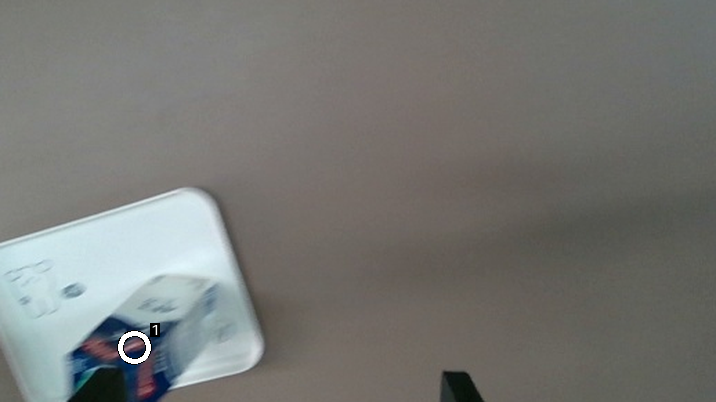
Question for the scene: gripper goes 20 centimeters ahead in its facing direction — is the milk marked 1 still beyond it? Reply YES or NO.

YES.

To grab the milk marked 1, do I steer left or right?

Left.

